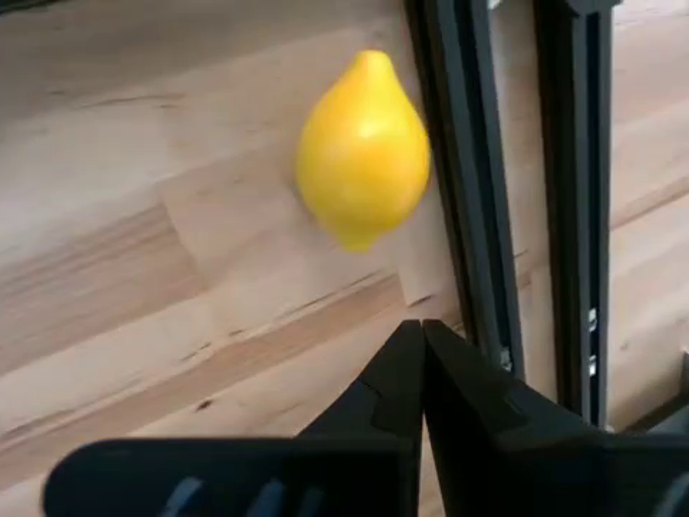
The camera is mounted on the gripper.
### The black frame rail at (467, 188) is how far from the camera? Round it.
about 0.18 meters

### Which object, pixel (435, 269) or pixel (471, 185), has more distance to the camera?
pixel (435, 269)

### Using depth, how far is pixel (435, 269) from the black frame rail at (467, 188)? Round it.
about 0.05 meters

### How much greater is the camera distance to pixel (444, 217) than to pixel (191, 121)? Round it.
about 0.05 meters

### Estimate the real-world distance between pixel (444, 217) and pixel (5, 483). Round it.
about 0.20 meters

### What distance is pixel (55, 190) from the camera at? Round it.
about 0.15 meters

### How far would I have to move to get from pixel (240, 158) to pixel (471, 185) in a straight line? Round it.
about 0.09 meters

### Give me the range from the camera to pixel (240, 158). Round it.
about 0.17 meters

